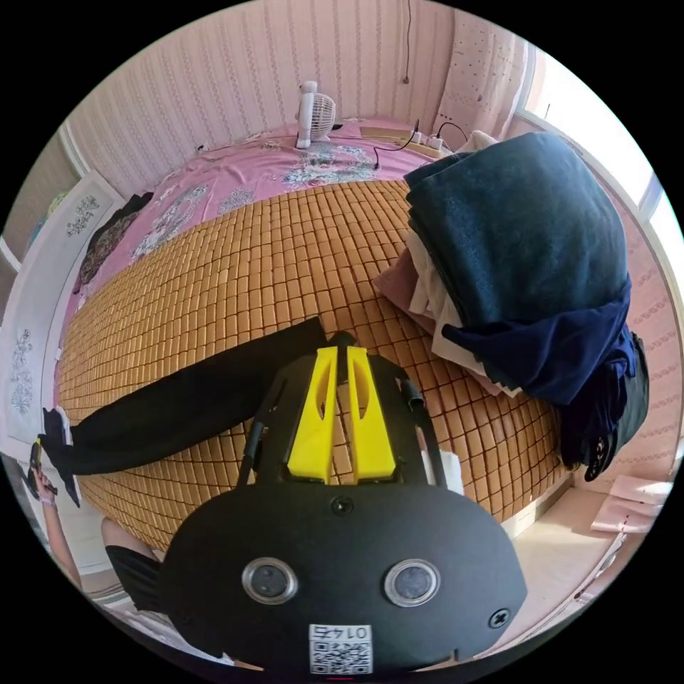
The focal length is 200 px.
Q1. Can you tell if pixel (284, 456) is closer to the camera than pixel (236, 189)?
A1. Yes.

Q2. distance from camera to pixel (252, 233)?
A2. 13.0 inches.

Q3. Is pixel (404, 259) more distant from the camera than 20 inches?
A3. No.

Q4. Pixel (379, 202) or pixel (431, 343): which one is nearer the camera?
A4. Pixel (431, 343).

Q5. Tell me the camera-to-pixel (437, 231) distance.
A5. 5.2 inches.

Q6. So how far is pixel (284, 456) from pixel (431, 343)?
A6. 9.3 inches.

